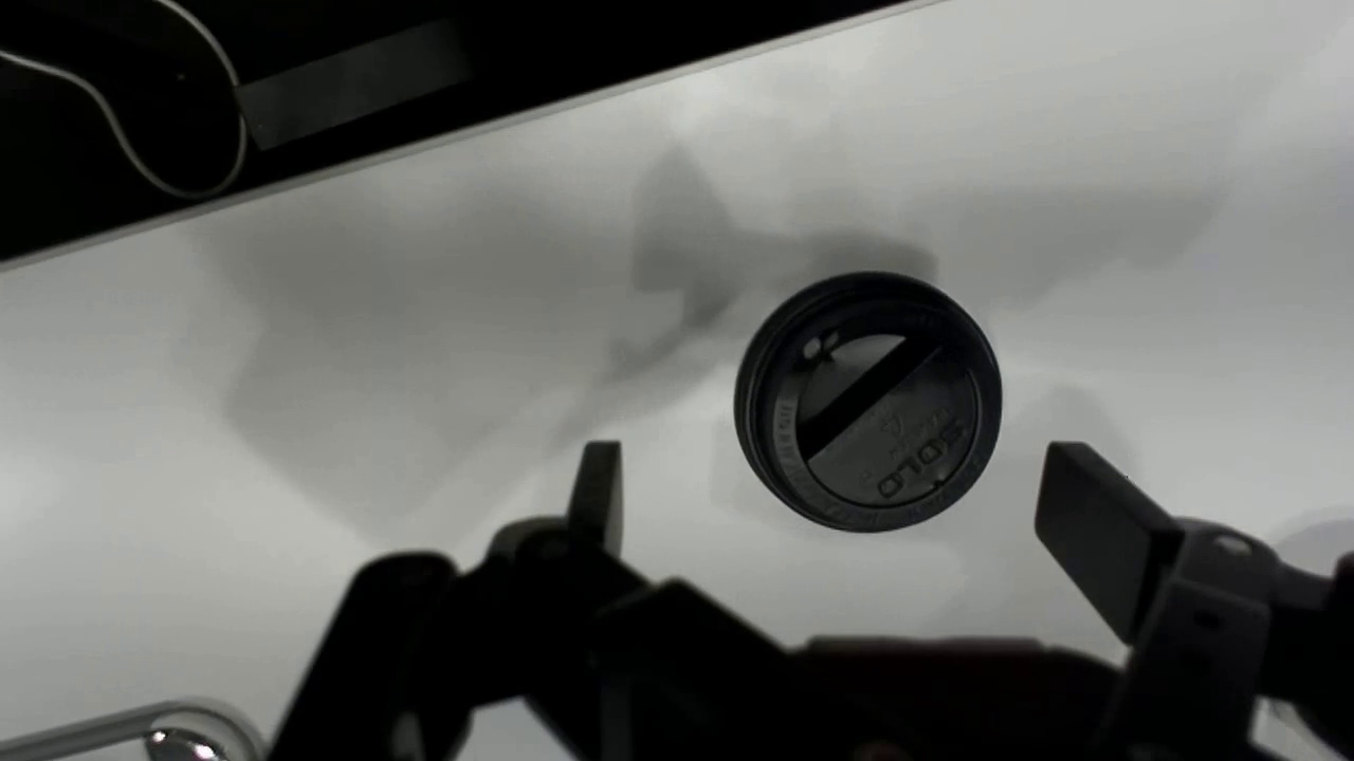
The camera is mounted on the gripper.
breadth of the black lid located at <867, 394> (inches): 2.9
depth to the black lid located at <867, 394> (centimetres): 21.7
